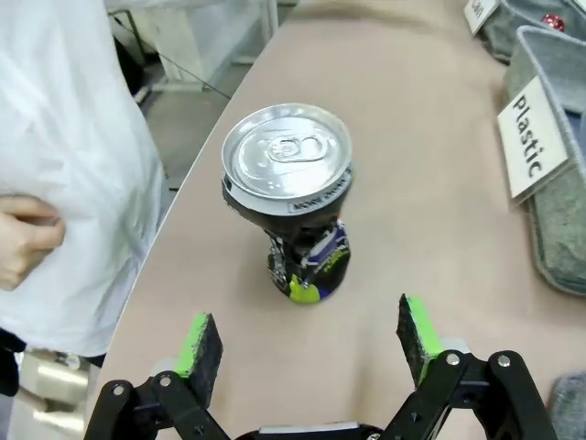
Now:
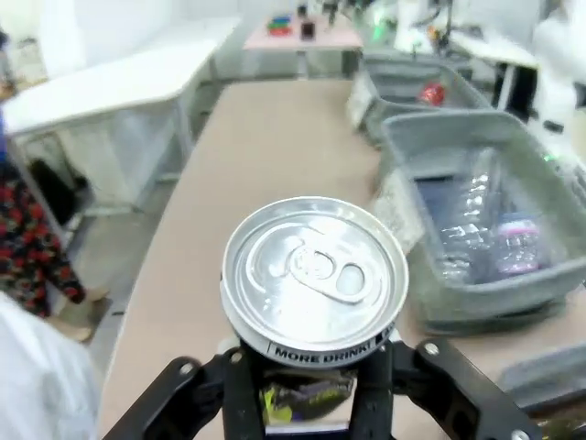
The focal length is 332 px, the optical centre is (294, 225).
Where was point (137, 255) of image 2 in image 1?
[202, 134]
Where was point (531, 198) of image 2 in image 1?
out of view
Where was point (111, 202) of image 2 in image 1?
[180, 79]
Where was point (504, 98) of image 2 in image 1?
out of view
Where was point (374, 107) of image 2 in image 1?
[497, 15]
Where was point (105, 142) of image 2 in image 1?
[182, 18]
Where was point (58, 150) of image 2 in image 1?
[130, 26]
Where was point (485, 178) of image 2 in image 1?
out of view
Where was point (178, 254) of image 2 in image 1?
hidden
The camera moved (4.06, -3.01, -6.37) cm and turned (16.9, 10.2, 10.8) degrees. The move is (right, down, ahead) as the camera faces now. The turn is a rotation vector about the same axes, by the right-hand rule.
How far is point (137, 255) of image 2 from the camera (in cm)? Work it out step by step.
Same point in image 1: (202, 134)
Lens distortion: too large to triangulate
Estimated depth ≈ 159.0 cm
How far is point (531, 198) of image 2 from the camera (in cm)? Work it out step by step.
Same point in image 1: out of view, so can't triangulate
Estimated depth ≈ 38.6 cm
